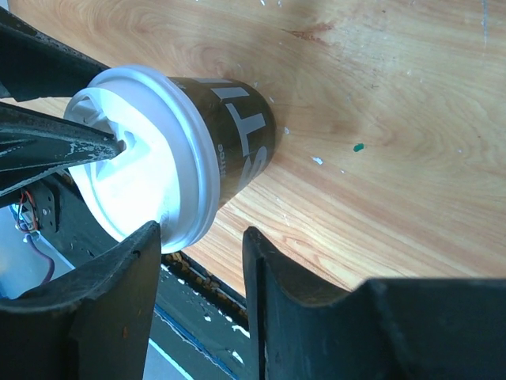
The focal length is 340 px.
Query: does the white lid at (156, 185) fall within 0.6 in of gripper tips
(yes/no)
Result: no
